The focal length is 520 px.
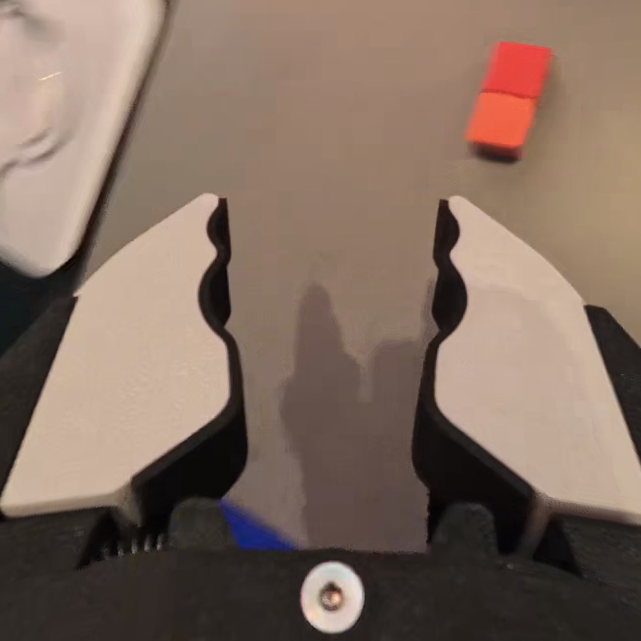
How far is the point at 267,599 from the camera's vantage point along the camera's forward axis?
55 mm

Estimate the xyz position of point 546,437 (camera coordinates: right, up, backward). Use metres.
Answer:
(0.030, -0.014, -0.072)

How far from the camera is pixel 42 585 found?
0.197 feet

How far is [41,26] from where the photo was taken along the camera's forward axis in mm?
373

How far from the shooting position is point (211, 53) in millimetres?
325

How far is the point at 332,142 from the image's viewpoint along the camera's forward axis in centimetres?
29.7

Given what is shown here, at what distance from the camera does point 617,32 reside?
0.767ft

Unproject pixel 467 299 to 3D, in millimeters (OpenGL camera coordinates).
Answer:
(27, 5, -92)

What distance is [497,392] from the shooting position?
77 millimetres

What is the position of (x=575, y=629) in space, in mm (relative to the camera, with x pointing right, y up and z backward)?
(24, -27, -53)

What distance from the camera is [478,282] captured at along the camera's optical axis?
0.096 m

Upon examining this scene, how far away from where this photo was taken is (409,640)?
5.2 centimetres
